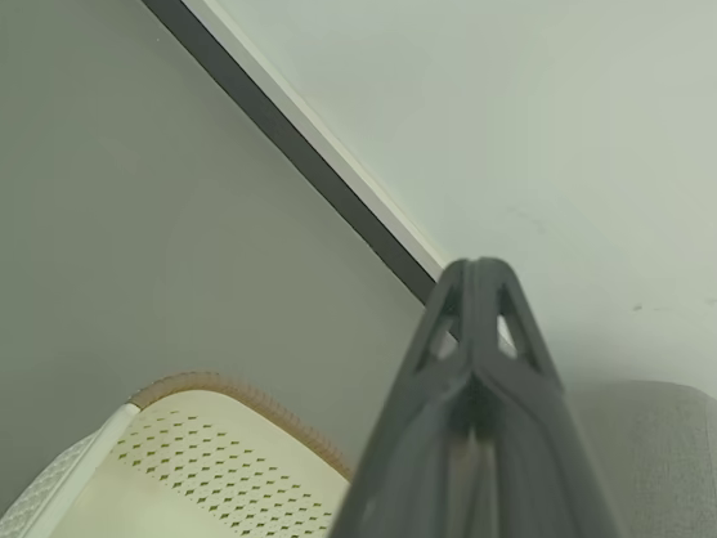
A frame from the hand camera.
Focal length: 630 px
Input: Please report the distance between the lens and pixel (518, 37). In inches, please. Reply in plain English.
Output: The z-distance from the camera to pixel (518, 37) is 22.6 inches.
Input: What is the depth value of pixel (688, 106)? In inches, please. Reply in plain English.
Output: Seen from the camera, pixel (688, 106) lies at a depth of 22.1 inches.
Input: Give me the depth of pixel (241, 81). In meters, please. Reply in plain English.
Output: Pixel (241, 81) appears at a camera distance of 0.691 meters.
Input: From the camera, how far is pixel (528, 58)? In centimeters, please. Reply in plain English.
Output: In this image, the depth of pixel (528, 58) is roughly 58.2 centimeters.
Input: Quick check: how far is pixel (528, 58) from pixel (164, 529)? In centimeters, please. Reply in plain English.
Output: Between pixel (528, 58) and pixel (164, 529), the distance is 52.3 centimeters.
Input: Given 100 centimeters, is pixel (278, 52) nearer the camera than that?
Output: Yes
